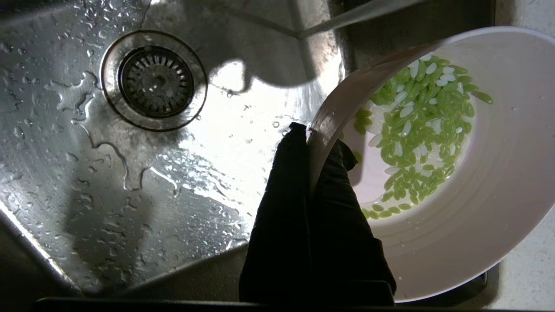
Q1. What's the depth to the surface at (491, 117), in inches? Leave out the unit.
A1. 5.7

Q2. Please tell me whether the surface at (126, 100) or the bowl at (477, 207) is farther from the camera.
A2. surface at (126, 100)

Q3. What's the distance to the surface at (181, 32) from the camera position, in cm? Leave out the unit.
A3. 31.5

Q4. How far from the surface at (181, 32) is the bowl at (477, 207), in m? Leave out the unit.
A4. 0.319

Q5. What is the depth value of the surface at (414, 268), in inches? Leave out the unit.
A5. 6.2

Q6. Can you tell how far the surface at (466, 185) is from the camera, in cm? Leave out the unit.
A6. 16.0

